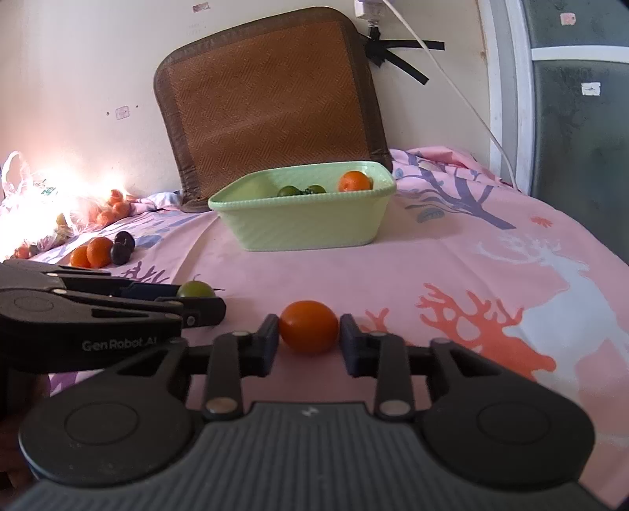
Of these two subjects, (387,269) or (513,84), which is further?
(513,84)

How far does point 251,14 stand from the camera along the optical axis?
389 mm

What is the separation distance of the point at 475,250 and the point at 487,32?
0.51 metres

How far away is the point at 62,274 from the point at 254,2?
0.53 metres

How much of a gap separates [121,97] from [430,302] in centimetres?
62.7

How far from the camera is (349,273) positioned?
220 millimetres

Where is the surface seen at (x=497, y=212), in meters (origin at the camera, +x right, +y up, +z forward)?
(0.223, 0.047, 0.290)

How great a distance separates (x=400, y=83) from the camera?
1.492 feet

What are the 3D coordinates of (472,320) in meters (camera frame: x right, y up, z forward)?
(0.100, -0.041, 0.154)

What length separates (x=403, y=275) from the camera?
206 mm

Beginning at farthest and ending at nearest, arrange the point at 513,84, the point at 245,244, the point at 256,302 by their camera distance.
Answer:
the point at 513,84, the point at 245,244, the point at 256,302

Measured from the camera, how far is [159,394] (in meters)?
0.06

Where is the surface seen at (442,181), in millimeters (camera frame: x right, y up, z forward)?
(205, 109, 405)

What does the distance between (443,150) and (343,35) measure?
0.898 feet

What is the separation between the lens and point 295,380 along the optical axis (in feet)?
0.45

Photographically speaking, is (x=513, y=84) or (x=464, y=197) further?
(x=513, y=84)

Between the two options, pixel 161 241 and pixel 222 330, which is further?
pixel 161 241

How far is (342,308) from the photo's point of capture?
0.18 metres

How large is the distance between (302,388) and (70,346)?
0.10 metres

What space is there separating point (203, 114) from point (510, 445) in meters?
0.56

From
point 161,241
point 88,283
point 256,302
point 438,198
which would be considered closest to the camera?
point 88,283

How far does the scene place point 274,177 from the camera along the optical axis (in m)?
0.38

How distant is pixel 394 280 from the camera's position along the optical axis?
0.20 m
